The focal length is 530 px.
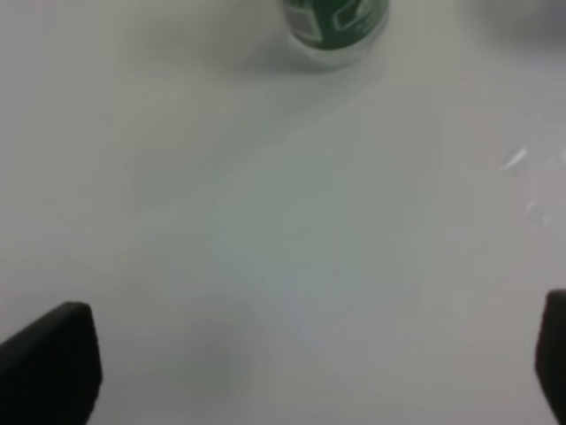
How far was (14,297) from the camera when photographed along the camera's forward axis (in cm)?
29.0

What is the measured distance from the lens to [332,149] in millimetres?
274

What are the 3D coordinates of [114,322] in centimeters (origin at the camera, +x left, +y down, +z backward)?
(8.8, 5.4, -27.4)

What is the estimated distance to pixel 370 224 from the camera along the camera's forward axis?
0.260 meters

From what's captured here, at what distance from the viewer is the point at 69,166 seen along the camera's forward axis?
0.994 ft

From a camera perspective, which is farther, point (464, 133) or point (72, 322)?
point (464, 133)

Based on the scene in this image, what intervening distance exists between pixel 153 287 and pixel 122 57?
136 mm

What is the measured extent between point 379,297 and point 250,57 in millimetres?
148

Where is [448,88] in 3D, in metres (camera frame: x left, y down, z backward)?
(-0.080, -0.064, -0.270)

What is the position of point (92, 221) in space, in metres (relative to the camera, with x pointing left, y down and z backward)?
(0.106, 0.003, -0.292)

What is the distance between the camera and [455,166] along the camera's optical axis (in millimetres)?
259

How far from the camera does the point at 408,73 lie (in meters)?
0.276

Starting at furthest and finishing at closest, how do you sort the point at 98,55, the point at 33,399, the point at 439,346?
the point at 98,55 → the point at 439,346 → the point at 33,399

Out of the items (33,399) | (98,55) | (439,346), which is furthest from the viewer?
(98,55)

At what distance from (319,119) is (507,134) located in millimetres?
91

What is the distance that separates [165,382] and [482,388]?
0.146 meters

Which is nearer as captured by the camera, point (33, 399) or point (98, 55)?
point (33, 399)

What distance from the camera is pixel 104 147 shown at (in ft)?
0.989

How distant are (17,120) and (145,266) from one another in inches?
4.89

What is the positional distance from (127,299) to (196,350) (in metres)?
0.046

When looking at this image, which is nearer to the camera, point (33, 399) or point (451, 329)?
point (33, 399)

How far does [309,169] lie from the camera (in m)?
0.274

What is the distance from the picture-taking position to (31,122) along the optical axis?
0.316 m
